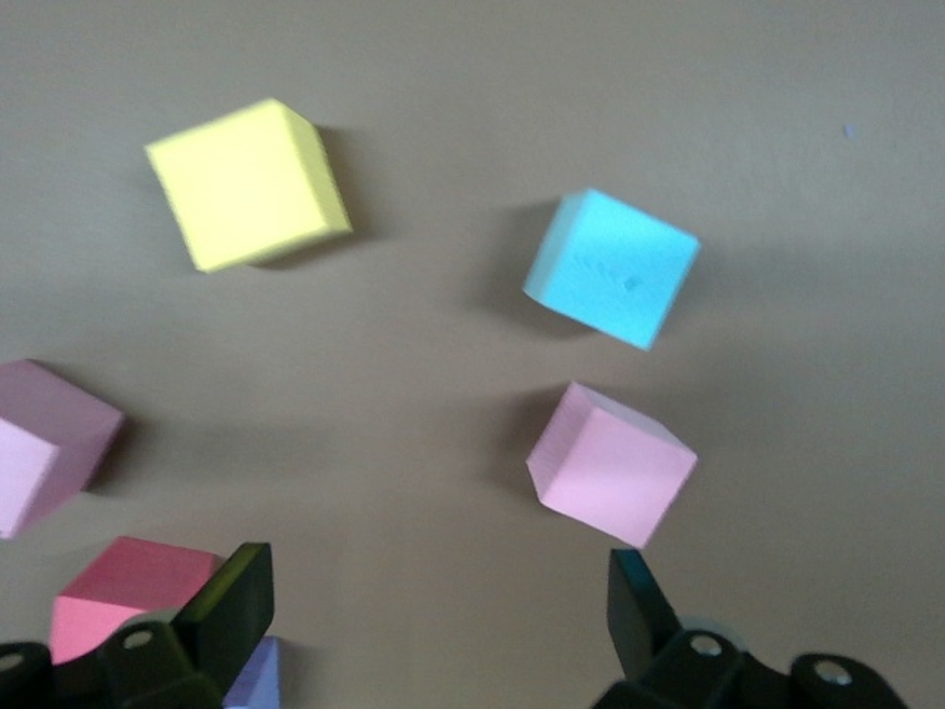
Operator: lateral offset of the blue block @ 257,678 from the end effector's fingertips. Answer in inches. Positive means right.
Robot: -5
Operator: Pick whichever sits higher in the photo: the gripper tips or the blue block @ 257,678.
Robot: the gripper tips
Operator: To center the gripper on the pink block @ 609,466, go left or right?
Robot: right
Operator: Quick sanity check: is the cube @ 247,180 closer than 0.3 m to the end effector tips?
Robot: yep
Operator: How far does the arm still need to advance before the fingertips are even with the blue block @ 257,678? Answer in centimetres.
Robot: 17
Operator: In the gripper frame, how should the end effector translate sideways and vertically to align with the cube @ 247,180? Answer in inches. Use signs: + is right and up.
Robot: [-4, 5]
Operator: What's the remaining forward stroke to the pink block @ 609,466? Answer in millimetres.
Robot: 137
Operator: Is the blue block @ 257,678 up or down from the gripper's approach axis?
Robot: down
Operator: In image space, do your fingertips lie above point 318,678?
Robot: yep
